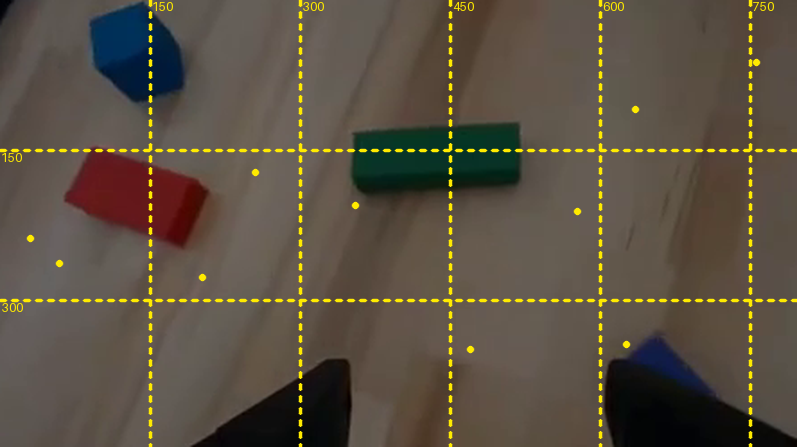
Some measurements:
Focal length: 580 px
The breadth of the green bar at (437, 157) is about 2.7 cm.
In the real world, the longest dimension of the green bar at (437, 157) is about 7.3 cm.
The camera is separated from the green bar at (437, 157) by 25.0 cm.
